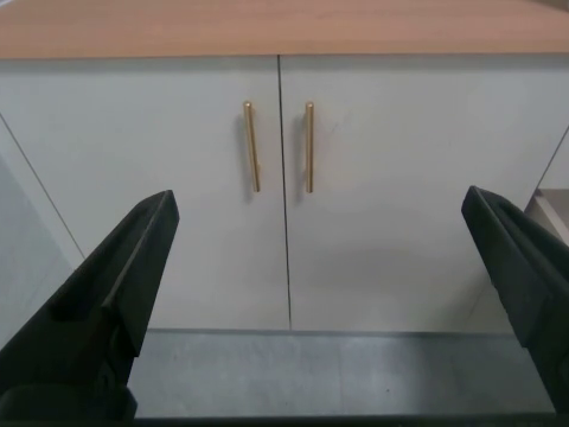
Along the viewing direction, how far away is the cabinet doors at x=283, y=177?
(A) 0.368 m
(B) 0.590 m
B
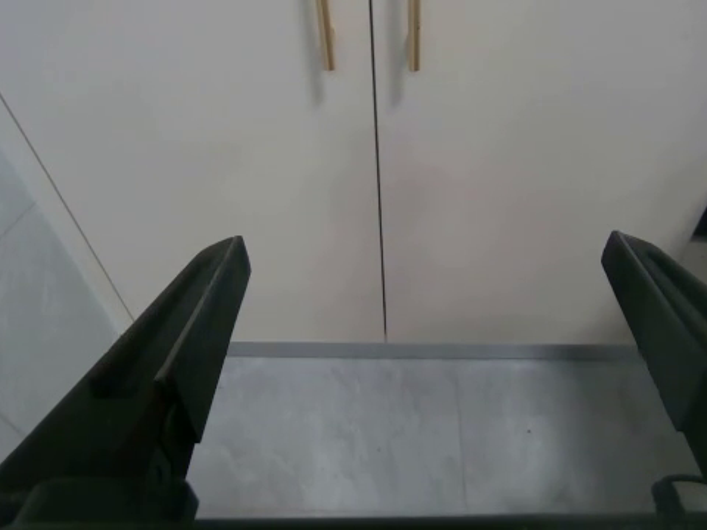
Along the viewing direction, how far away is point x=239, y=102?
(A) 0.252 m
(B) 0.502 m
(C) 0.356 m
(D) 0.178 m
B
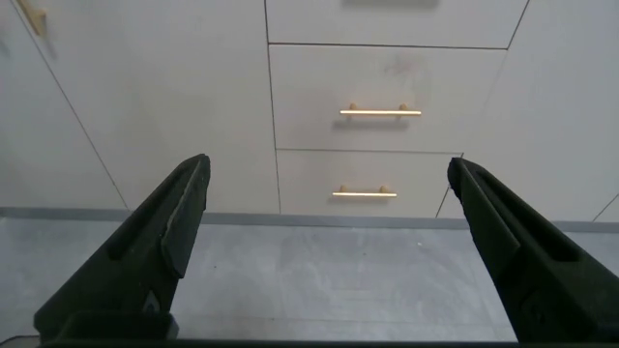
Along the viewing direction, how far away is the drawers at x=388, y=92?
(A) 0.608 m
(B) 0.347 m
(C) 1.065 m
A
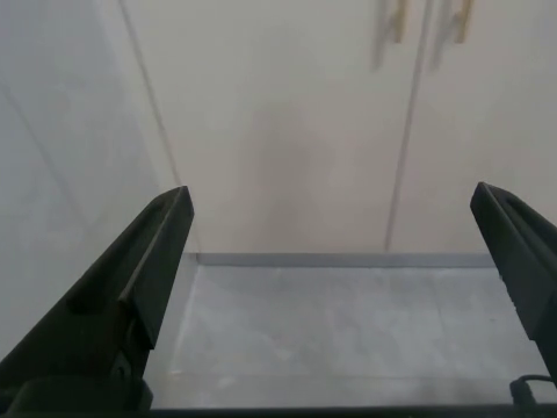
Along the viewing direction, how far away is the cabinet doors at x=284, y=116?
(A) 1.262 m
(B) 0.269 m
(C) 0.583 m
C
